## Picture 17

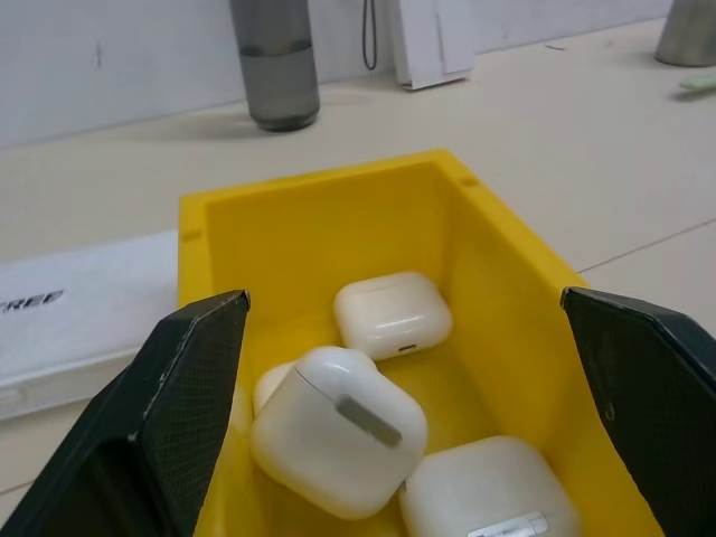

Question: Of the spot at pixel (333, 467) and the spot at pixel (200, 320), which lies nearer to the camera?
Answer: The closer one is the spot at pixel (200, 320).

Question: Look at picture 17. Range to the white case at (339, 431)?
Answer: Roughly 14.8 cm from the viewpoint.

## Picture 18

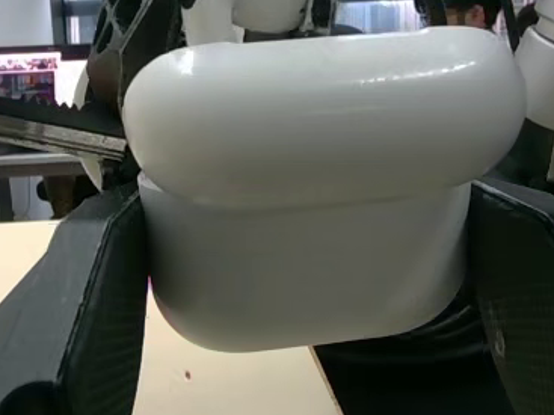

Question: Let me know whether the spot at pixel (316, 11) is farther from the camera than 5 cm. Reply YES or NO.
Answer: YES

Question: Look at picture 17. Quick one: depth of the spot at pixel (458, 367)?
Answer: The camera is 21.5 cm from the spot at pixel (458, 367).

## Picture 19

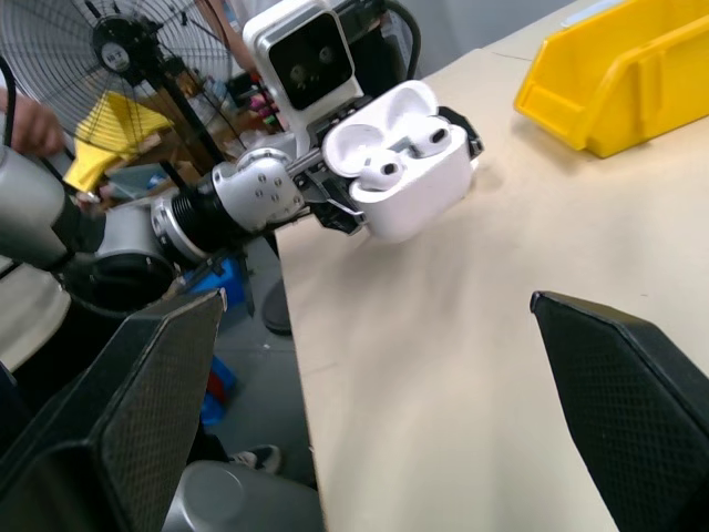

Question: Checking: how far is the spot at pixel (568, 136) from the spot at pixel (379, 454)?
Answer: About 28.3 cm apart.

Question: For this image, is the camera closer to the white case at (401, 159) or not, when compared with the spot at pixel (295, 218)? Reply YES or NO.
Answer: YES

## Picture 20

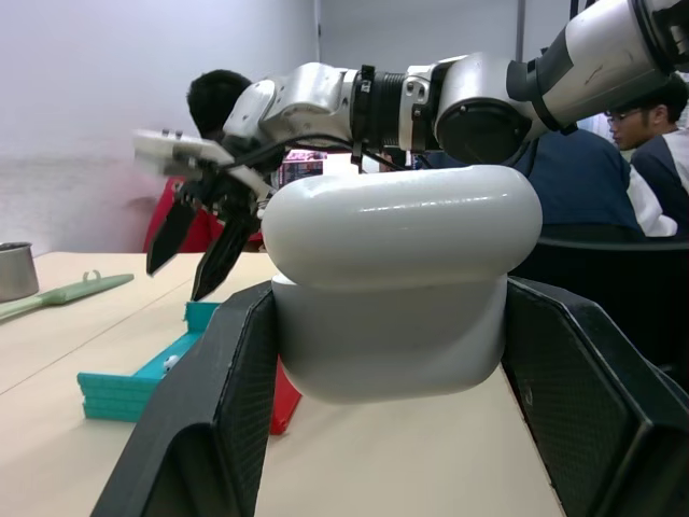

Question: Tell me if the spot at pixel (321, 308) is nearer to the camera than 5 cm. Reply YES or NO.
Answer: NO

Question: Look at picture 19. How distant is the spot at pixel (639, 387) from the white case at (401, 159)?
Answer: ~13.4 cm

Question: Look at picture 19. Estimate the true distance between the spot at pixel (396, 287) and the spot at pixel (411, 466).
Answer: I'd say 13.9 cm.

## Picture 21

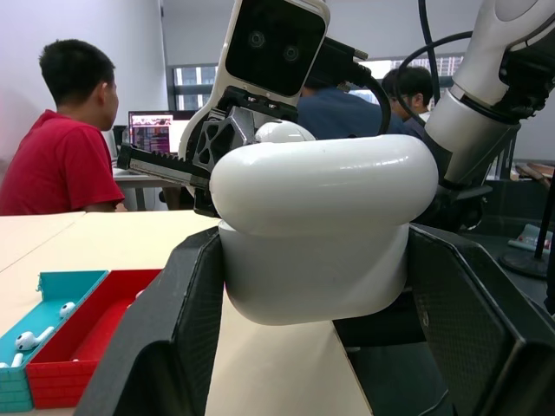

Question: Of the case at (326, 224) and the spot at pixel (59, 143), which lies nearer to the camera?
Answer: The case at (326, 224) is closest.

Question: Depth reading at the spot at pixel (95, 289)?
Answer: Its depth is about 33.5 cm.

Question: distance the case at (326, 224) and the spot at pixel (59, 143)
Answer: 104.1 cm

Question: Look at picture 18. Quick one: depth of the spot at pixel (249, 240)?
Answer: That's 8.6 cm.

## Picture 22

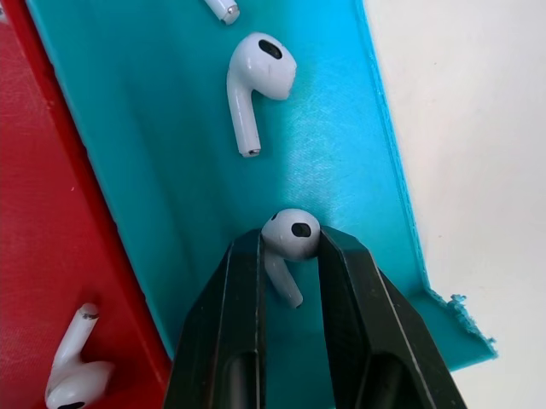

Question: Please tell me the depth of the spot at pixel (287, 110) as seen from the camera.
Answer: 10.0 cm, roughly.

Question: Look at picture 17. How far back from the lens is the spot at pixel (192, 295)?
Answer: Close to 15.6 cm.

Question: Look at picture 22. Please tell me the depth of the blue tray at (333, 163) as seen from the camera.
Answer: It's roughly 10.4 cm from the lens.

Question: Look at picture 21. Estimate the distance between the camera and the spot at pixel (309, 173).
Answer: The depth is 7.5 cm.

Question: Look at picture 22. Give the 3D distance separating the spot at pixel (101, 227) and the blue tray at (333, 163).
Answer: 6.7 cm

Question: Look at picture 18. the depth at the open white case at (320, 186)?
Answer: It's roughly 7.8 cm from the lens.

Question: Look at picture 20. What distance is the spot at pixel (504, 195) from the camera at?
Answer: Roughly 7.5 cm from the viewpoint.

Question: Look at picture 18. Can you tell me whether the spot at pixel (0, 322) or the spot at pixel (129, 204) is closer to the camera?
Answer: Should be the spot at pixel (0, 322).

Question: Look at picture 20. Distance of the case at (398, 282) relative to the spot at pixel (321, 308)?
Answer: The distance is about 1.7 cm.

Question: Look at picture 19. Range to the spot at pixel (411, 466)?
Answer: Its depth is about 22.0 cm.

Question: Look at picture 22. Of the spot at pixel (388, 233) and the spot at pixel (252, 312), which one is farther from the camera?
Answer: My answer is the spot at pixel (388, 233).

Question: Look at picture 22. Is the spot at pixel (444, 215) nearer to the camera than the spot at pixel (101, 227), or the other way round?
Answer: The closer one is the spot at pixel (101, 227).

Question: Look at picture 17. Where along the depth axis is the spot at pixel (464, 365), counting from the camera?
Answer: Depth: 21.5 cm.

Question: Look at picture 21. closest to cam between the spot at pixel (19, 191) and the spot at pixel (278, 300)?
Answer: The spot at pixel (278, 300).

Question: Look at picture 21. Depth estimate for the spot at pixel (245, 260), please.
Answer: 8.8 cm.

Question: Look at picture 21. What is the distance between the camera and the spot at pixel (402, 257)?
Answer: It's about 9.2 cm away.

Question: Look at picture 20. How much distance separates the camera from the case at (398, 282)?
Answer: Roughly 7.8 cm from the viewpoint.

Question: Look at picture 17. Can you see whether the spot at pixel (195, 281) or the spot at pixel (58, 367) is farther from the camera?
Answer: The spot at pixel (58, 367) lies farther out.

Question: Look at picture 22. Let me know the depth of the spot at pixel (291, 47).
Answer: It's roughly 9.6 cm from the lens.

